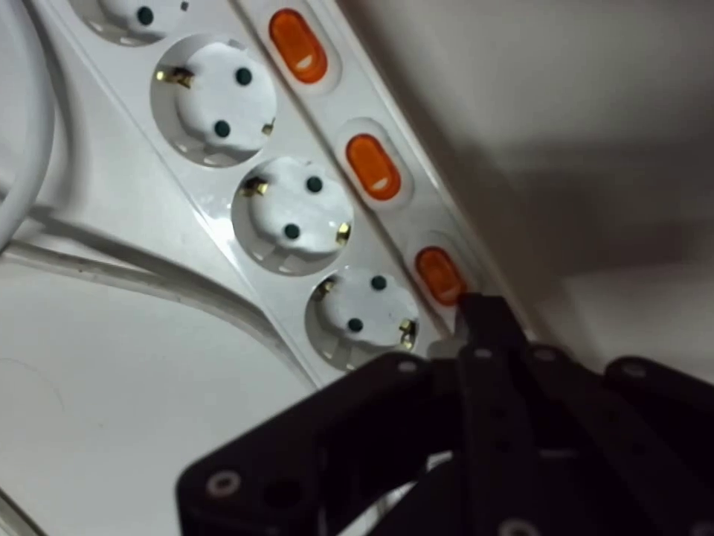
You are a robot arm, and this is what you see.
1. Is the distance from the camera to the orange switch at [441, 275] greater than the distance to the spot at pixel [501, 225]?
No.
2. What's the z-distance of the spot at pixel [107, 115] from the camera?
21.3 centimeters.
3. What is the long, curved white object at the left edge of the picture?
A cable
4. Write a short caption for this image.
Black gripper near a switched power strip
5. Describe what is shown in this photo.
A white power strip with round sockets and a row of orange switches runs diagonally across a pale surface. A white cable lies to its left, and a dark gripper reaches in from the bottom right, close to one of the switches.
